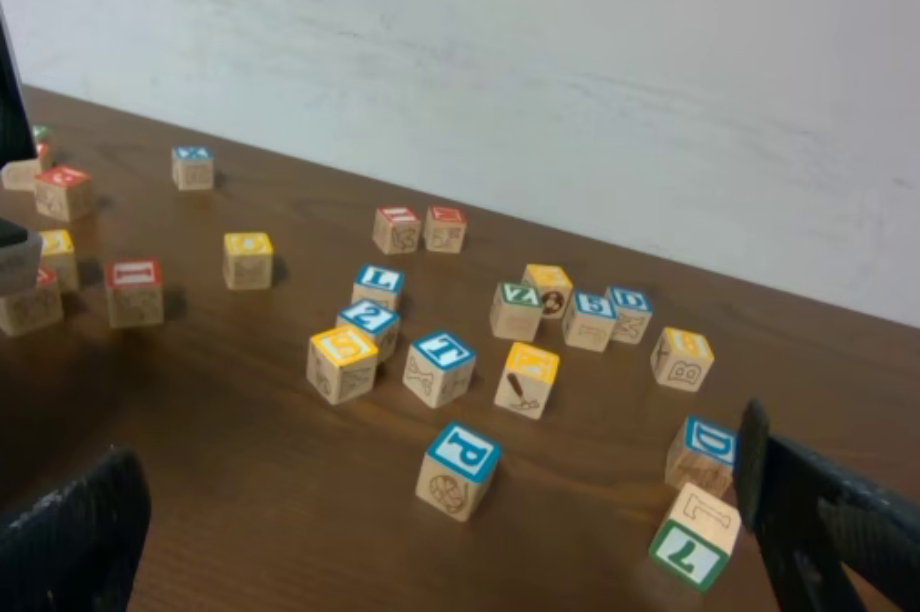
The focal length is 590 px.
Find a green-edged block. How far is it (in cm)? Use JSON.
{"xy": [682, 550], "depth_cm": 28.5}
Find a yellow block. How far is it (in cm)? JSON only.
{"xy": [532, 363], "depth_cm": 36.1}
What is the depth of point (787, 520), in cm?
8.4
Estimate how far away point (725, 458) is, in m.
0.321
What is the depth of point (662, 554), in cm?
29.2
